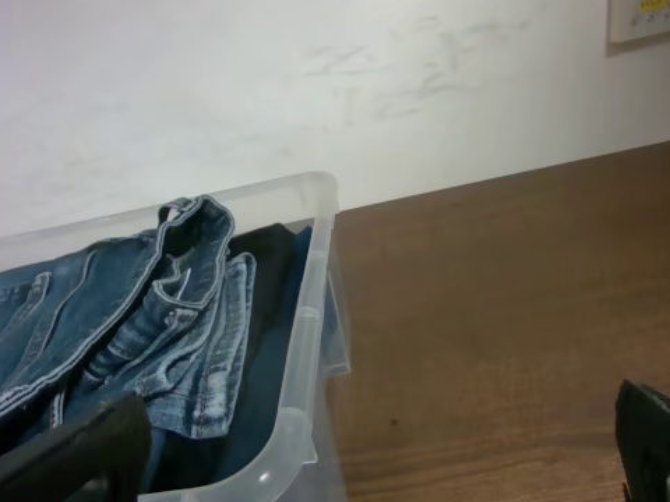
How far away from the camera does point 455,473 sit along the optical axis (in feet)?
0.86

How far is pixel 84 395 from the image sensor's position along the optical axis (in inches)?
8.46

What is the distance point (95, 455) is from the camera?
0.07m

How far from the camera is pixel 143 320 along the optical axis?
236 millimetres

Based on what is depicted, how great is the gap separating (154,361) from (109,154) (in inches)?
18.24

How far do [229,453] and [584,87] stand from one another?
1.926ft

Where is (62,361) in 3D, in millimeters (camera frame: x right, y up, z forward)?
(-124, -51, 214)

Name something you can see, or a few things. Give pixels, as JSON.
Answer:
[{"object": "small off-white wall plate", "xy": [669, 17]}]

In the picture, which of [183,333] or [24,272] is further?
[24,272]

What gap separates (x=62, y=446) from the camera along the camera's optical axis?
0.07 meters

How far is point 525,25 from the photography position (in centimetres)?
52.0

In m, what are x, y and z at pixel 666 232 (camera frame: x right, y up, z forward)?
(0.322, 0.018, 0.417)

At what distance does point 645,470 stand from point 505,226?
44.6 cm

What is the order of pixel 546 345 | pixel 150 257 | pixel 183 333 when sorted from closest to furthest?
1. pixel 183 333
2. pixel 150 257
3. pixel 546 345

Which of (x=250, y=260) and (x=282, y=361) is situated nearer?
(x=282, y=361)

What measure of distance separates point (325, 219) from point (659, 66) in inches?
20.55

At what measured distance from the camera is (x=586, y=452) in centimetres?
25.2

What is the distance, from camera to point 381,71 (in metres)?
0.55
